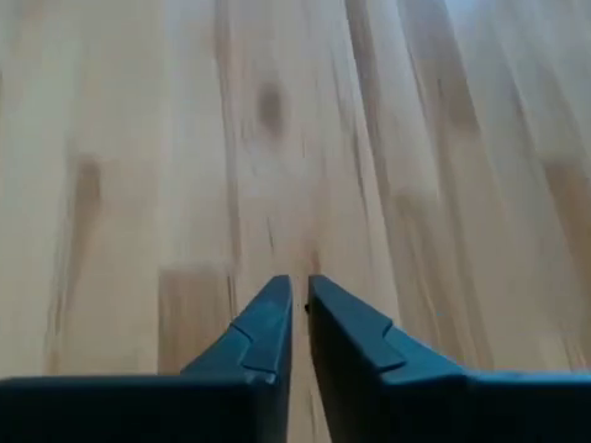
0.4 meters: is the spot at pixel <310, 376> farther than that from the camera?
no

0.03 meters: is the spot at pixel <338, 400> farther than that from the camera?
yes

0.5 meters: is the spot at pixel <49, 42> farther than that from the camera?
no

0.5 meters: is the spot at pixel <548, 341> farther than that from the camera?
no

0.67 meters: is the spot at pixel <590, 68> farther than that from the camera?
no

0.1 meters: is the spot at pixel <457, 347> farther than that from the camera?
yes

